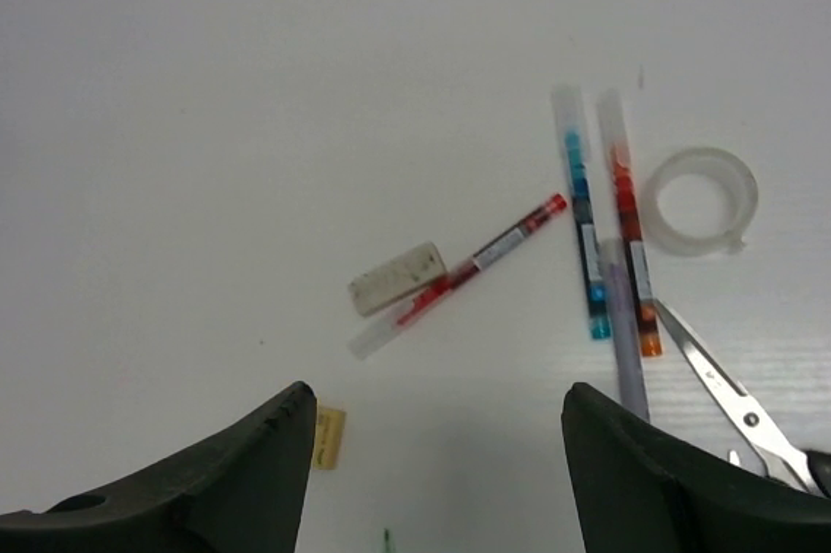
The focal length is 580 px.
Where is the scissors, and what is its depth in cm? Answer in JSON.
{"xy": [815, 473], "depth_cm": 25.5}
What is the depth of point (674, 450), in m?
0.096
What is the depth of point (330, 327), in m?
0.333
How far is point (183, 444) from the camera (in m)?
0.346
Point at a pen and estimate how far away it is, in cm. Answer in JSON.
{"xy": [608, 108], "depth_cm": 31.0}
